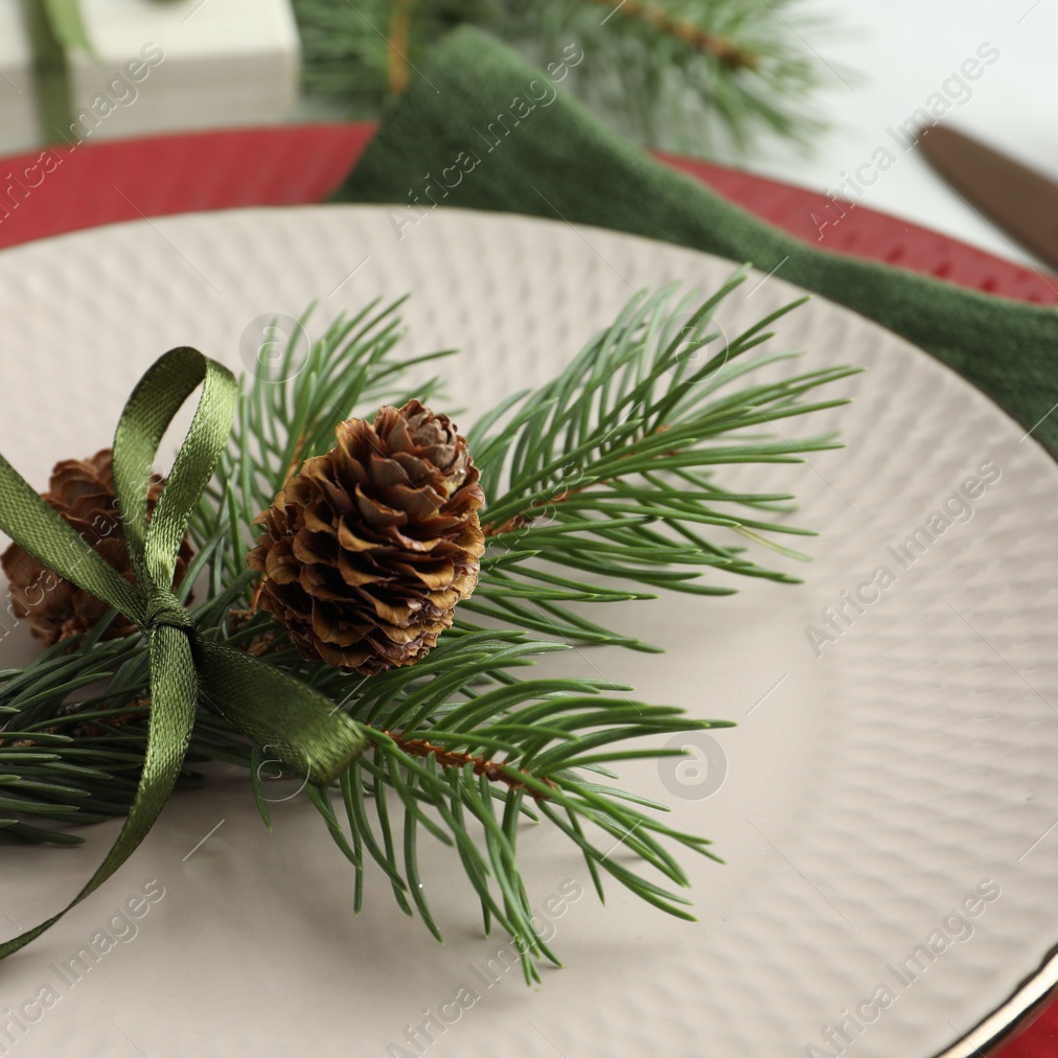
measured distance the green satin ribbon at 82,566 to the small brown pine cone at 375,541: 4.4 cm.
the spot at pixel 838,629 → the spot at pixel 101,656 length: 10.8 cm.
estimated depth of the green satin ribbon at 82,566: 29.0 cm.
